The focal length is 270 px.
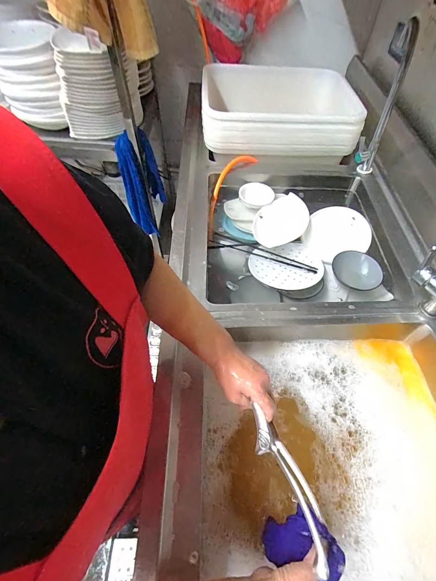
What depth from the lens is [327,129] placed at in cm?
91.7

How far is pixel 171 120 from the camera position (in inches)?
59.62

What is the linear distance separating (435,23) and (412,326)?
89.9cm

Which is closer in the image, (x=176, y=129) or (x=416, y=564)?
(x=416, y=564)

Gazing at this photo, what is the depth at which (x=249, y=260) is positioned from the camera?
766 mm

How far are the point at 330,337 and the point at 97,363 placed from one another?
21.16 inches

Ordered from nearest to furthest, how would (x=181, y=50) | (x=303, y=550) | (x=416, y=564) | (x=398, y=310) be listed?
(x=303, y=550)
(x=416, y=564)
(x=398, y=310)
(x=181, y=50)

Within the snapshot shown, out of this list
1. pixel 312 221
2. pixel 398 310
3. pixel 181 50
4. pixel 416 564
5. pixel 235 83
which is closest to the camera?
pixel 416 564

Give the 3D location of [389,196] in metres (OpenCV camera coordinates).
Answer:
(0.540, -0.287, 0.849)

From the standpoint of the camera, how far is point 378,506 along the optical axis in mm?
433

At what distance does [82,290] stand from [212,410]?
39.7cm

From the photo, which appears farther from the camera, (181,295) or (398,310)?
(398,310)

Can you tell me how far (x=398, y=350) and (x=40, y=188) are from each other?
720 millimetres

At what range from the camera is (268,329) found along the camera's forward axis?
594 mm

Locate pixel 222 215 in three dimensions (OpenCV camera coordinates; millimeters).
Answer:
(22, -225, 903)

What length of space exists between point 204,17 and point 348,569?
1.673 m

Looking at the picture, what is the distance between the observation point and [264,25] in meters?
1.175

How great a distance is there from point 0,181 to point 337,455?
0.626m

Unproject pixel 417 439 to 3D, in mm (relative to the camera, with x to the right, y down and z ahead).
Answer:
(408, 306, 488)

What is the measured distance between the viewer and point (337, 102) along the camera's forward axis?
0.948 metres

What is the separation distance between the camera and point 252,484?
46.9 centimetres

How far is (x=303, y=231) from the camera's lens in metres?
0.807

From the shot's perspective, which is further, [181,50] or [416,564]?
[181,50]
